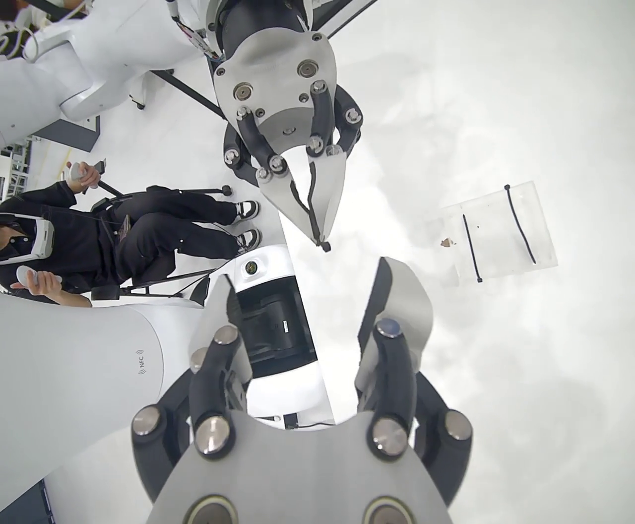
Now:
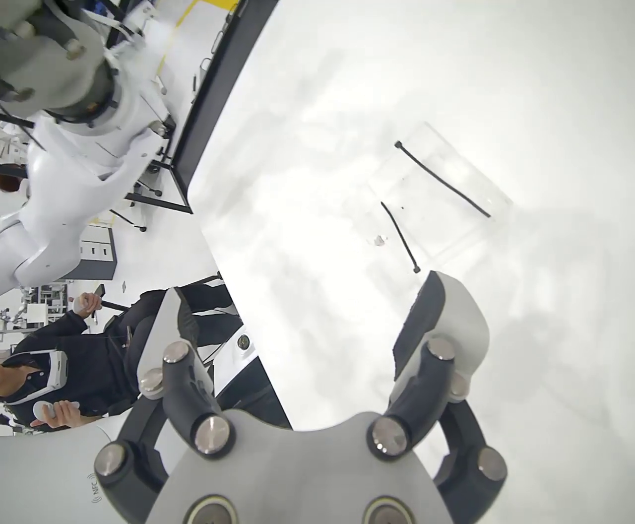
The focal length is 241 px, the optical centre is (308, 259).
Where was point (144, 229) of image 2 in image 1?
[141, 107]
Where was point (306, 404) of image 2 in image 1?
[335, 337]
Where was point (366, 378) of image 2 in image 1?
hidden
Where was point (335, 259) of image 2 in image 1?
[402, 241]
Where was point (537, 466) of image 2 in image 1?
[493, 415]
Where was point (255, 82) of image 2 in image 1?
[375, 33]
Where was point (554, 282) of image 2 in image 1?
[554, 317]
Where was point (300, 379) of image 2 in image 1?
[335, 319]
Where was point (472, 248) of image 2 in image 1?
[514, 277]
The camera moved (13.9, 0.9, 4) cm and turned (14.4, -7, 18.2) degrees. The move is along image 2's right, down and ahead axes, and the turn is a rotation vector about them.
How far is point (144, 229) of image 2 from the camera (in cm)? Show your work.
Match in image 1: (141, 107)
Lens distortion: too large to triangulate
Estimated depth ≈ 214.3 cm
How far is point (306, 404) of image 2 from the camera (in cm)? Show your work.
Match in image 1: (335, 337)
Lens distortion: small
Without the rotation = (335, 337) rotated by (-14.4, 7, -18.2) degrees = (408, 394)
Disparity in x = 408 - 306 = 102 px
Pixels from centre = 408 - 308 = 100 px
Depth = (focal length · move right - pixels from centre · move ahead) / disparity = (241 · 13.9 - 100 · 4) / 102 = (3349.9 - 400) / 102 = 2949.9 / 102 = 28.9 cm
